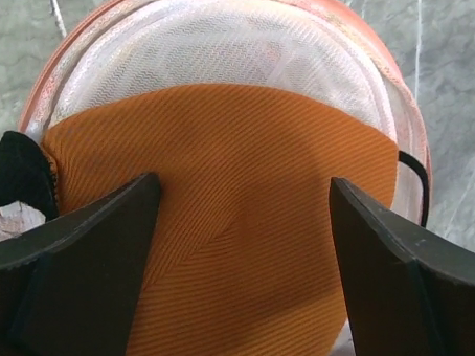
Query: Based on this wrist cam shot, is the thin dark strap at pixel (10, 174) left of where the TCP is now?
Result: yes
Query: how much to nudge the hand left or right for the thin black strap at pixel (408, 159)
Use a full sentence.
Result: Relative to the jaws, the side-to-side position of the thin black strap at pixel (408, 159) is 76mm right.
Query: For this image, determine the depth of the thin dark strap at pixel (10, 174). Use a full sentence.
Result: The camera depth at the thin dark strap at pixel (10, 174) is 118mm.
